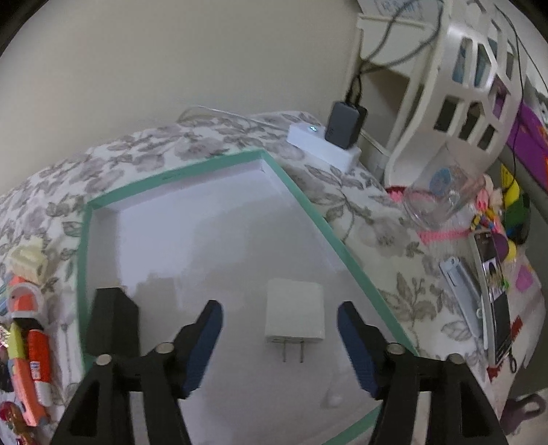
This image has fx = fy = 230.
- est. distance the green-rimmed tray at pixel 307,206 to the black charger at pixel 111,325 (centimeters): 19.8
- the green-rimmed tray at pixel 307,206-the black charger at pixel 111,325 closer to camera: black charger
- point 428,302 z-depth (centimeters): 18.5
- point 434,134 depth estimate (centimeters): 27.1
